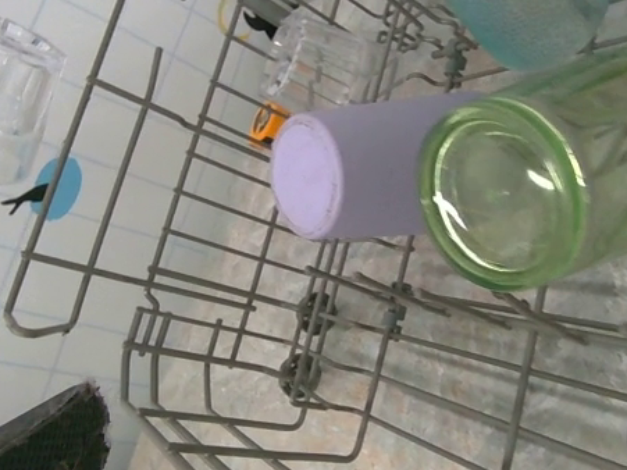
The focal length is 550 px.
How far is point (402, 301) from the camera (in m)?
0.366
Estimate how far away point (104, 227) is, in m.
0.356
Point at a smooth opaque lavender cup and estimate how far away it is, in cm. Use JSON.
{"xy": [344, 161], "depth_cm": 24.0}
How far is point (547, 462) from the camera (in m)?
0.282
